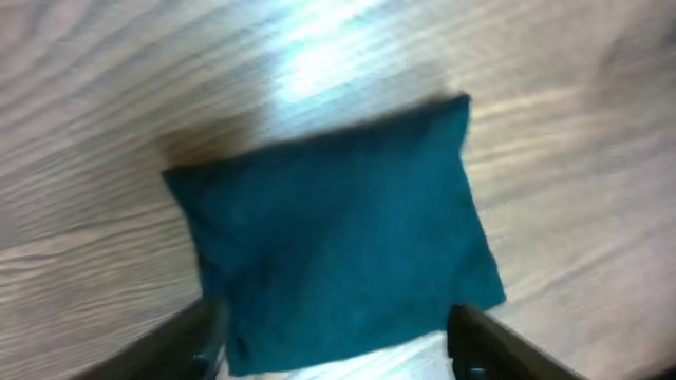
The spot at (391, 205) is how far from the spot at (217, 159) in mm? Reply in plain English. Answer: roughly 122mm
Could you work out the distance between the spot at (164, 262) and the spot at (332, 158) in mm? Reply in plain English. Answer: Around 136mm, point to point.
From the camera, how far is the spot at (482, 39) in mm? Reply in plain English. Answer: 236mm.
What distance is the spot at (332, 158) from the camera at in mm? Reply in plain English. Answer: 230mm or so.
Between the spot at (136, 244) and the spot at (331, 72), what's the distance in mm? Reply in plain English. Answer: Looks like 172mm.
What depth would a depth sensor at the camera report for the spot at (164, 262) in mm? Reply in plain English. Answer: 235mm, roughly.
